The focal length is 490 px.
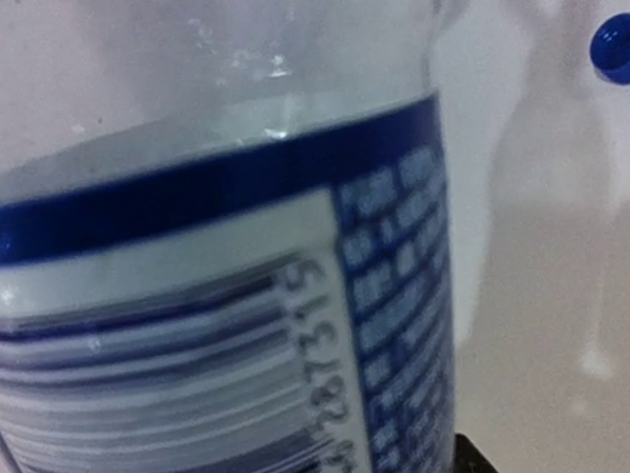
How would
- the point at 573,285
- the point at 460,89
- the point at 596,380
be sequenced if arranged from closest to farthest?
the point at 596,380 → the point at 573,285 → the point at 460,89

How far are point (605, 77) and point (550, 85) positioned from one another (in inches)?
1.34

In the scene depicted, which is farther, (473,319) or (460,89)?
(460,89)

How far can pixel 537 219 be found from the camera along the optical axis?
0.20 meters

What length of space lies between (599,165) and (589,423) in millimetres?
103

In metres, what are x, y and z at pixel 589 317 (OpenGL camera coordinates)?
(0.103, -0.032, -0.162)

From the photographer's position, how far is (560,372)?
0.17 meters

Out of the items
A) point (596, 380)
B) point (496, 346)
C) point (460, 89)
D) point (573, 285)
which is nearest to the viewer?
point (596, 380)

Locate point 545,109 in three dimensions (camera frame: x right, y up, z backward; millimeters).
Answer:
(112, 61, -213)

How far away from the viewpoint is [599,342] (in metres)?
0.15

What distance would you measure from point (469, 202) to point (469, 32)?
128mm

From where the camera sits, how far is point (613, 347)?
0.15m

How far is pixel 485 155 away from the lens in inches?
9.69

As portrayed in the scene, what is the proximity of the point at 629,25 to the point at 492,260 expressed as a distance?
0.12 meters

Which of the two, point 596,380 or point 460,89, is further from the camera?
point 460,89

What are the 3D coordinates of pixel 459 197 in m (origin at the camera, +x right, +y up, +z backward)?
(0.078, 0.020, -0.255)

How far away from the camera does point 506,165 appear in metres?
0.23

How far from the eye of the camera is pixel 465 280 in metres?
0.23

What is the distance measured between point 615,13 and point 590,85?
40mm

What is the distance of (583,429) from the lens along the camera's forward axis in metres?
0.15

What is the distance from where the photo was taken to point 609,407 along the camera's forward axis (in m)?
0.14

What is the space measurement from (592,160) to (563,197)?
0.81 inches
